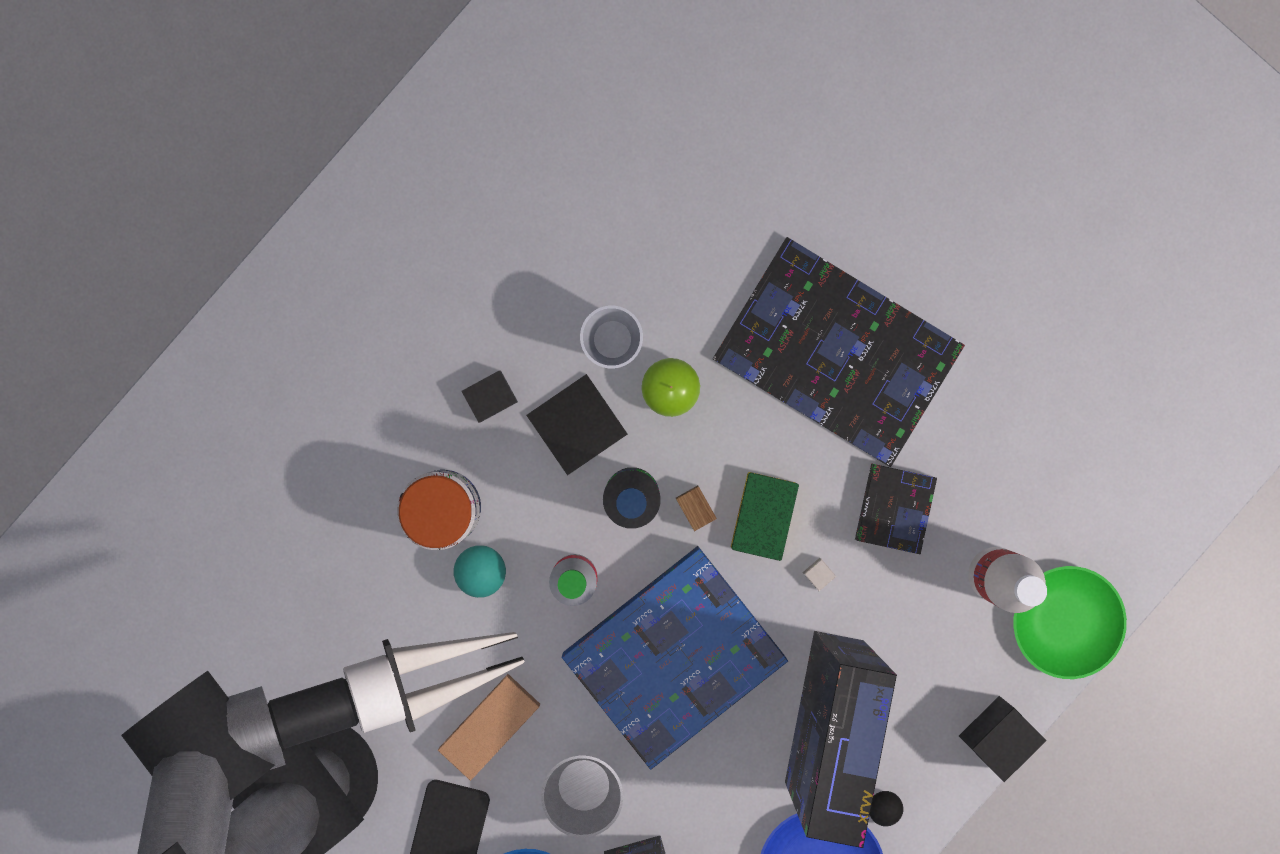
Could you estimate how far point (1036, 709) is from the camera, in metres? Close to 2.49 m.
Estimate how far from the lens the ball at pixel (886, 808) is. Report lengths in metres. The ball at pixel (886, 808) sits about 2.46 m away.
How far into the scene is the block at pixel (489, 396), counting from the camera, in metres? Roughly 2.46 m.
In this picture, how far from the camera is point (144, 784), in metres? 2.49 m, roughly.
